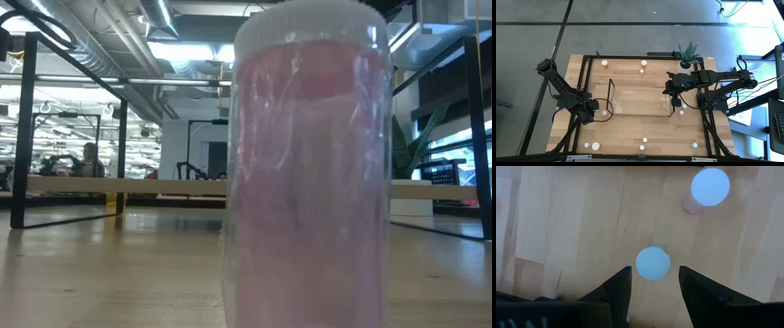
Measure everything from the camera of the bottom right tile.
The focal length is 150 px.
> How far should I advance the hand so its fingertips are level with the pinkish bottle at [707, 190]? (in m) Leave out the unit.
0.013
> Give me the side offset to the pinkish bottle at [707, 190], measured from the fingertips. (in m)
right by 0.036
> In the gripper frame, where vertically is the pinkish bottle at [707, 190] compared with the gripper's line of pointing? (in m)
up by 0.059
